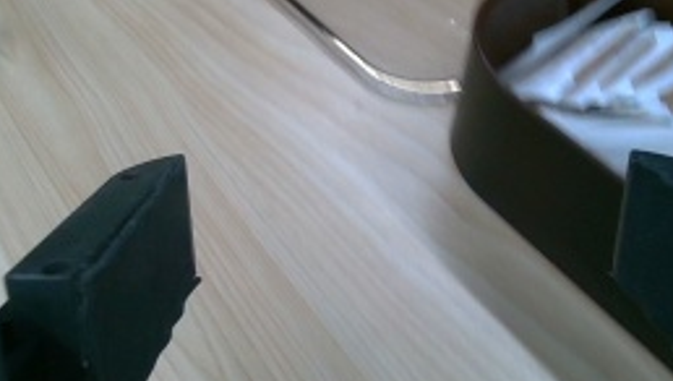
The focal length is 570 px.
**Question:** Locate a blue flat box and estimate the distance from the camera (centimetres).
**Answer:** No blue flat box in view, so I can't say.

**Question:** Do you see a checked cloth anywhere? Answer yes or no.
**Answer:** No

